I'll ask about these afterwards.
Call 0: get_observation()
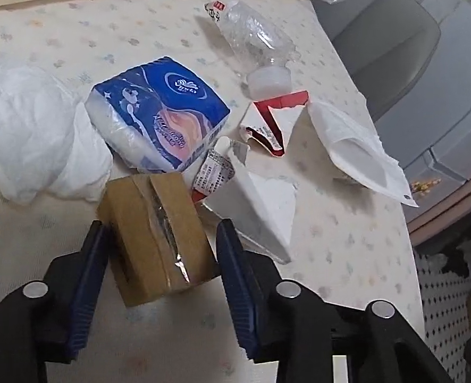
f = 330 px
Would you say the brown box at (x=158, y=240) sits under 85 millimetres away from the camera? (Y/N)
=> N
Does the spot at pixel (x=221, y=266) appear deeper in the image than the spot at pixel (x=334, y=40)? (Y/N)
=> N
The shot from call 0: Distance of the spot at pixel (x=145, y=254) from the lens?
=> 110 millimetres
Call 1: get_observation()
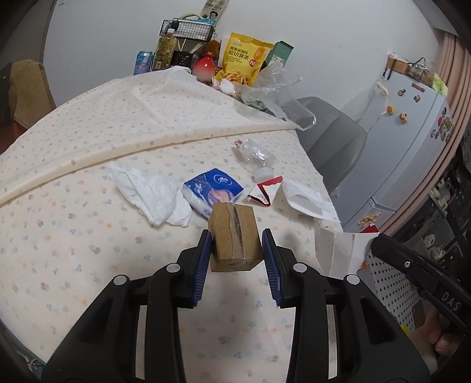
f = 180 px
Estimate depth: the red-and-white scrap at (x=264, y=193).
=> 275 millimetres
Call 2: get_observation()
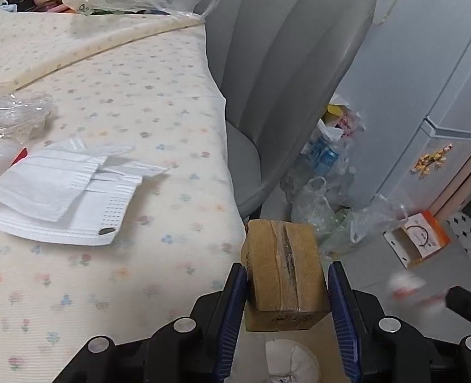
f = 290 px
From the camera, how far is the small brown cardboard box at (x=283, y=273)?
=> 115 millimetres
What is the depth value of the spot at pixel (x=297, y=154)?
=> 600 millimetres
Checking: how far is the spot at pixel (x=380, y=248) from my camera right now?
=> 1138 millimetres
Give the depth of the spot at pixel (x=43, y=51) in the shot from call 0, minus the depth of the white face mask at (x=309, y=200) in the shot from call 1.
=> -86 millimetres
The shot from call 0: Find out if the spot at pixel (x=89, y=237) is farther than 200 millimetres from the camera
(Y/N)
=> N
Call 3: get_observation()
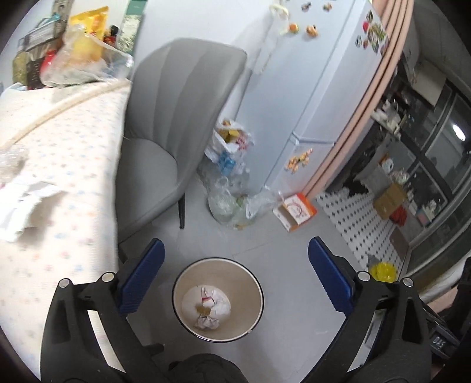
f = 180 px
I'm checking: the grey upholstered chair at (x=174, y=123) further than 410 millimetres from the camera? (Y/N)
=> Y
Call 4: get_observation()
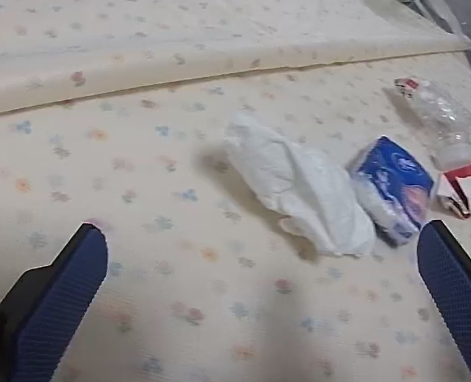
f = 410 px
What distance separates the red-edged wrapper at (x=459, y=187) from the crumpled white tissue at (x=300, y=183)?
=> 186 millimetres
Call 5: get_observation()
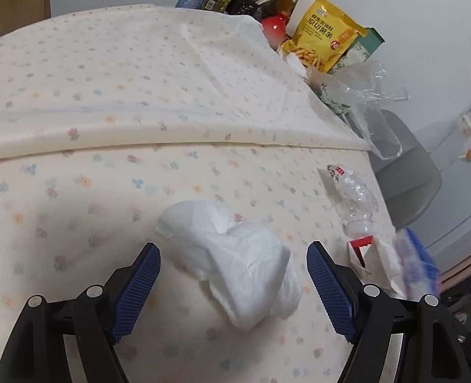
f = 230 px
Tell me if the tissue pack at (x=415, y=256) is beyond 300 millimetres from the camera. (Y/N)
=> N
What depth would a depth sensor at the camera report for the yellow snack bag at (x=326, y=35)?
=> 586 millimetres
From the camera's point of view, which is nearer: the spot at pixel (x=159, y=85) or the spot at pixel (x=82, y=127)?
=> The spot at pixel (x=82, y=127)
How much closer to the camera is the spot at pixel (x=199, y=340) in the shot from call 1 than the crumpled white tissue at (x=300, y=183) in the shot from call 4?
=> 71 millimetres
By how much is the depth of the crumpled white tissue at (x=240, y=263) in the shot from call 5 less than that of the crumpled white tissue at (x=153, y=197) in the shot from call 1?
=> 46 millimetres
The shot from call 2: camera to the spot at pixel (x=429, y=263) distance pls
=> 1106 millimetres
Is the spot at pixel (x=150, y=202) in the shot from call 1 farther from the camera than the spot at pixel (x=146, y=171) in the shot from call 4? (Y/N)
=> N
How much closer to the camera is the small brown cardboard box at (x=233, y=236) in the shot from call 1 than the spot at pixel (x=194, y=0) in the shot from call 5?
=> 321 millimetres
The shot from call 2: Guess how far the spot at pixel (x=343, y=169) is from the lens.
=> 1076 millimetres
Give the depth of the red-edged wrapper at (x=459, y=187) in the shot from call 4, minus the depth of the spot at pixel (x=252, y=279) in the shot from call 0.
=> 199 millimetres
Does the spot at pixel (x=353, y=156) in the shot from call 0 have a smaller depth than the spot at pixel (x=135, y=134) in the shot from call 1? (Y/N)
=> Y
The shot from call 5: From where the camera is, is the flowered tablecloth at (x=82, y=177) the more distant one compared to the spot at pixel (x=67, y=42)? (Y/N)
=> N
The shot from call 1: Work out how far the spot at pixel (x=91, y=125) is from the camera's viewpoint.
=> 250 millimetres
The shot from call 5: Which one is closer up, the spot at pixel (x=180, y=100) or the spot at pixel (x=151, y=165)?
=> The spot at pixel (x=151, y=165)
